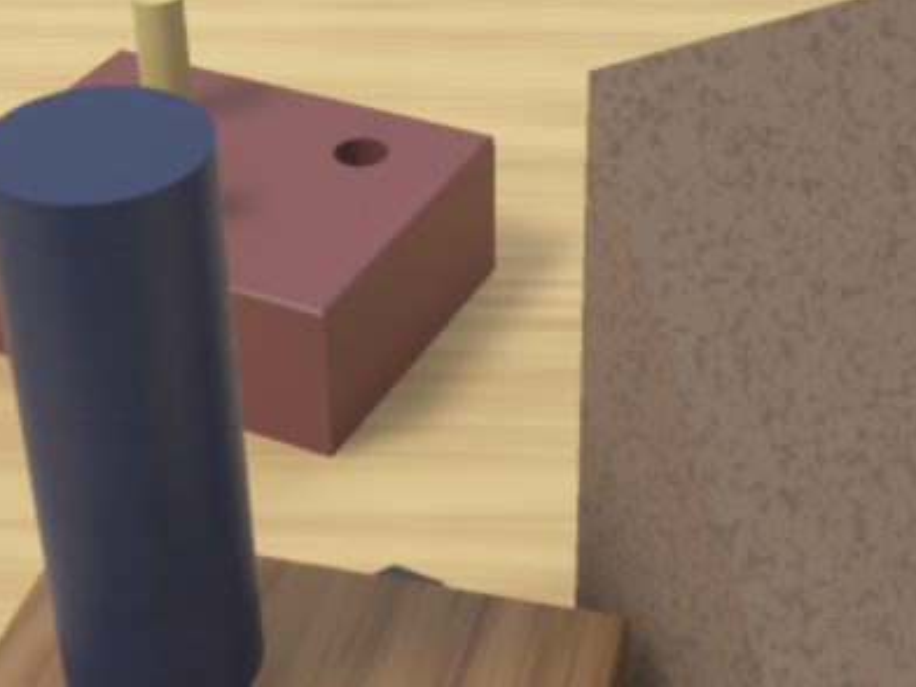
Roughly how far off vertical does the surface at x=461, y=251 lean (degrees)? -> ~0°
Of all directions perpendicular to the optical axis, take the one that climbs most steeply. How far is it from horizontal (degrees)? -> ~54°
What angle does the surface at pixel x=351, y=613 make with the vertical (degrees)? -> ~90°
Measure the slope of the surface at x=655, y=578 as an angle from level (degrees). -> ~90°
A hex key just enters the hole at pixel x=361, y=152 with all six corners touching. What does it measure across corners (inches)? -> ~0.3 inches
